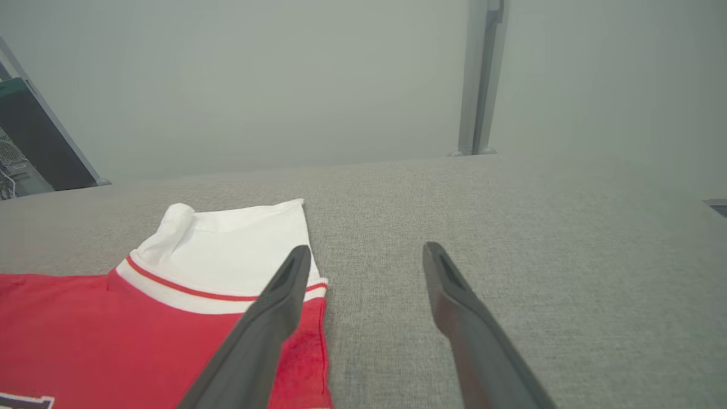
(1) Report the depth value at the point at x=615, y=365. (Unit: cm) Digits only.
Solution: 14
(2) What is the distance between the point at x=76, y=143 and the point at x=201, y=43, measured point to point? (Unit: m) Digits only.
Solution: 0.44
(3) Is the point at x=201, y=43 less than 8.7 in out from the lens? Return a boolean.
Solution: false
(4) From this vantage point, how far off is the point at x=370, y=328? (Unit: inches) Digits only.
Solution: 6
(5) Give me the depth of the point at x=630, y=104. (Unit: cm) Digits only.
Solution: 53
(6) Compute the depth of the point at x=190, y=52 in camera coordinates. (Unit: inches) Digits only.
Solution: 21
